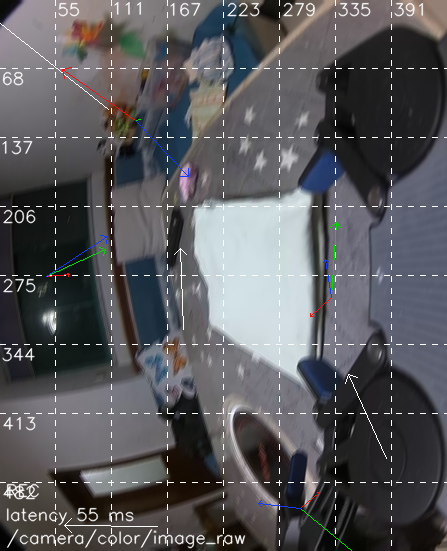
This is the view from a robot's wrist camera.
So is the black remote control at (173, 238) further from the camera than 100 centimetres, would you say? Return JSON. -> {"answer": false}
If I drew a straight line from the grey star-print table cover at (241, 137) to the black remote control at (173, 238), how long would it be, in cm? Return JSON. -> {"answer_cm": 31.8}
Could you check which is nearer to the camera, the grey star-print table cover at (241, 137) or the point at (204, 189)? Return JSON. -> {"answer": "grey star-print table cover at (241, 137)"}
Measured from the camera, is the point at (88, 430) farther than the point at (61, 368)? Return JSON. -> {"answer": false}
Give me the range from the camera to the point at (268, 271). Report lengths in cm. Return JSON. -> {"answer_cm": 23.7}
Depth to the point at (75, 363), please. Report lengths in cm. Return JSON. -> {"answer_cm": 226.4}
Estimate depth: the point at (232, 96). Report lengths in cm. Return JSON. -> {"answer_cm": 27.4}
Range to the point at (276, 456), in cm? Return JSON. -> {"answer_cm": 34.2}
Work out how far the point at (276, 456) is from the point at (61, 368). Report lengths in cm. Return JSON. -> {"answer_cm": 281.2}
